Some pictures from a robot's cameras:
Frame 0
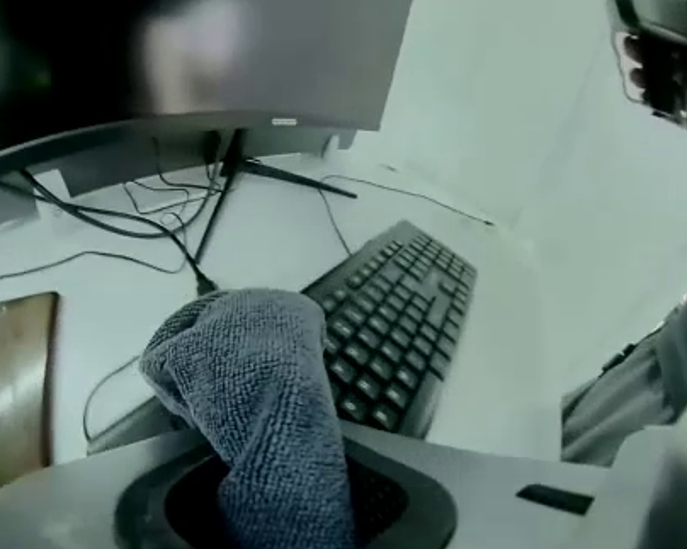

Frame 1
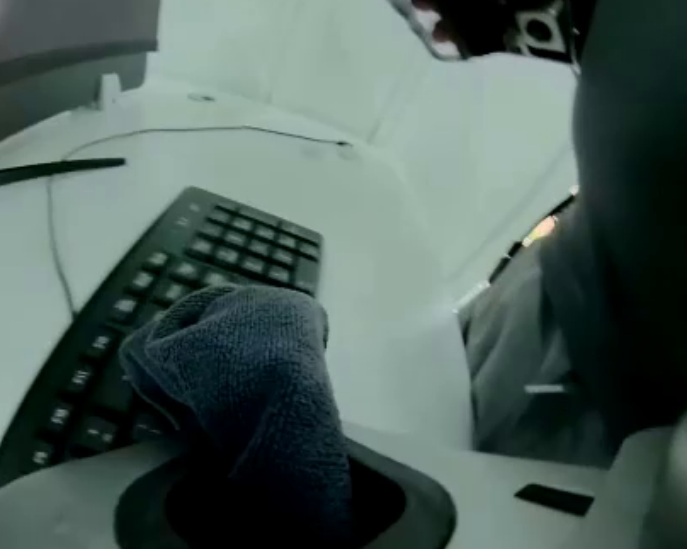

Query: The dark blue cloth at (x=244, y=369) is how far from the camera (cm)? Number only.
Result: 6.4
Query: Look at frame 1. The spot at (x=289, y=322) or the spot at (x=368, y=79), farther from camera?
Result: spot at (x=368, y=79)
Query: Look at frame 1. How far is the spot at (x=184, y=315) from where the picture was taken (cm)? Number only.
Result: 8.3
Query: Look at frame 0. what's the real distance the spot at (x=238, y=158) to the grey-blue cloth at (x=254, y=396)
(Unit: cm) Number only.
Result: 38.0
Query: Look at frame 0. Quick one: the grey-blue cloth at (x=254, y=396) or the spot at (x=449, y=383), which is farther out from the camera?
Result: spot at (x=449, y=383)
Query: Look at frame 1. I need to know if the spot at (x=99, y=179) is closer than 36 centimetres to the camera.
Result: Yes
